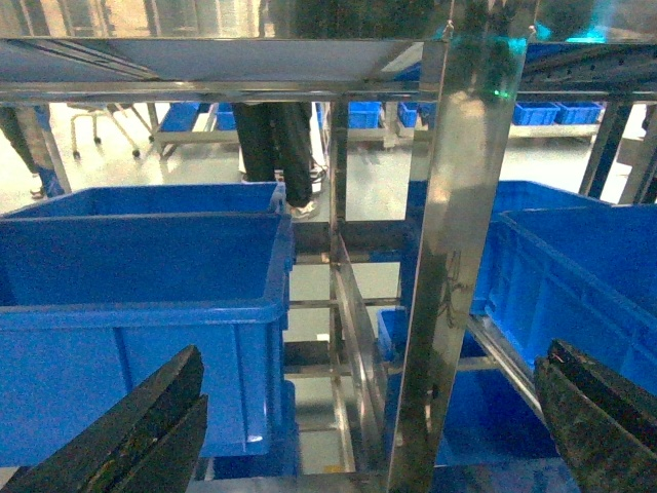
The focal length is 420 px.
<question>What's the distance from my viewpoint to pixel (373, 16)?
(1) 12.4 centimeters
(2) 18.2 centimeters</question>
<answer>2</answer>
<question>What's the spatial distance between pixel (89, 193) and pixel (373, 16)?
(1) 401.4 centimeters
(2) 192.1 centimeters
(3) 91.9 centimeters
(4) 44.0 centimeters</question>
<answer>3</answer>
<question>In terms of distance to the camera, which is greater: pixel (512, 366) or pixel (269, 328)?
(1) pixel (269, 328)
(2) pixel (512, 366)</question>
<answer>2</answer>
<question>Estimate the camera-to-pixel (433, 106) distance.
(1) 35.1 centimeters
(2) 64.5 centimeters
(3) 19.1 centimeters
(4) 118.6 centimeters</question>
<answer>3</answer>
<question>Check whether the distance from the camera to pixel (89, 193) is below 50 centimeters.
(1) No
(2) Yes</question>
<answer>1</answer>
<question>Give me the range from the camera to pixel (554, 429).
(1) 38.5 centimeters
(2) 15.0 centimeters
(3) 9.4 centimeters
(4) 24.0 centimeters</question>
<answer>3</answer>
